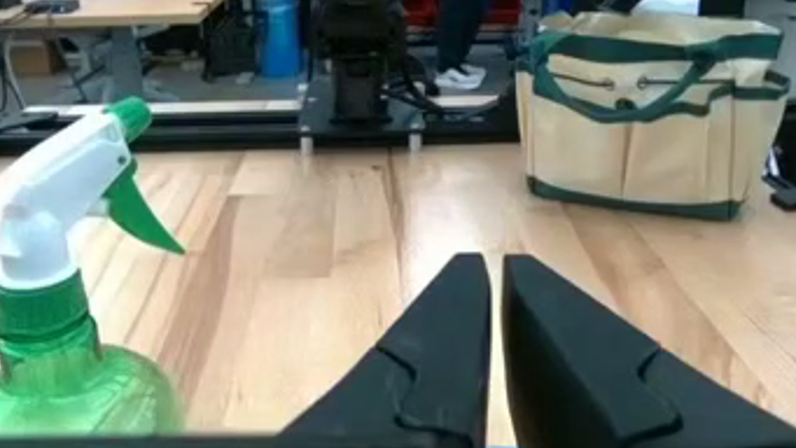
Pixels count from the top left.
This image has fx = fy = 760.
Turn the image a quarter turn counterclockwise. Which of the green nozzle cap seen at (36, 311) or the bottle seen at (73, 388) would then be further left?
the green nozzle cap
When the gripper slides sideways to push the green nozzle cap seen at (36, 311), which side of the gripper leads, right or left, from the camera's view?
left
Reading the photo as a north-up map, which of the green nozzle cap seen at (36, 311) or the bottle seen at (73, 388) would you reach first when walking in from its southern edge?
the bottle
In normalised coordinates running from -1 at the right edge to +1 at the left edge, is the green nozzle cap seen at (36, 311)'s horizontal coordinate negative or positive?
positive
